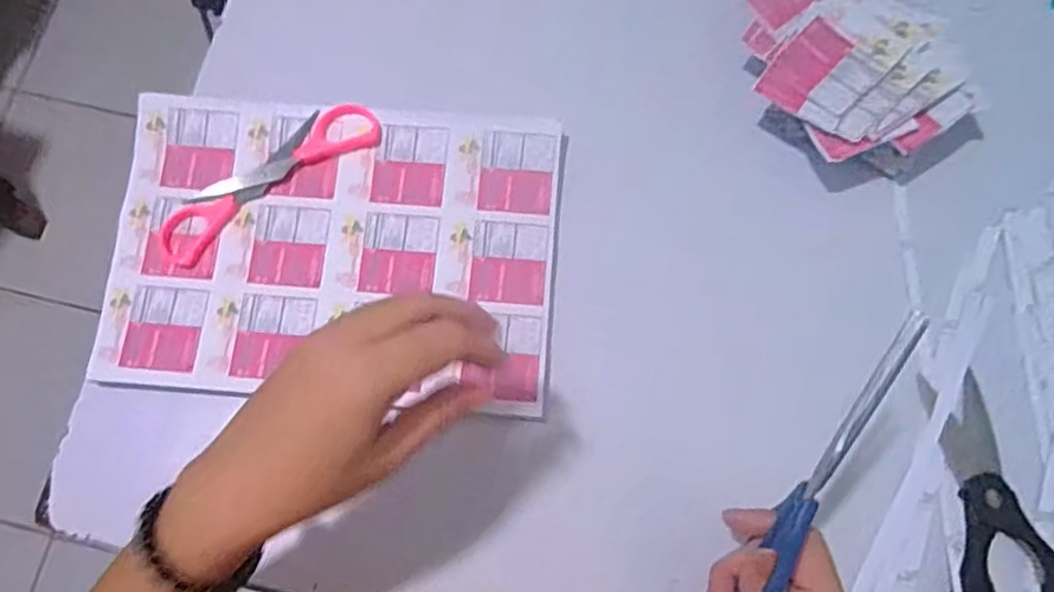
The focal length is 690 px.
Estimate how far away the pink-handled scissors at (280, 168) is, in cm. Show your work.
Opposite edges: (161, 256), (375, 114)
Physical size parallel to the image plane ≈ 17.7 cm
Apparent size = sqrt((375 - 161)^2 + (256 - 114)^2) = 257 px
Depth = focal length * physical size / apparent size = 690 * 17.7 / 257 = 47.5 cm
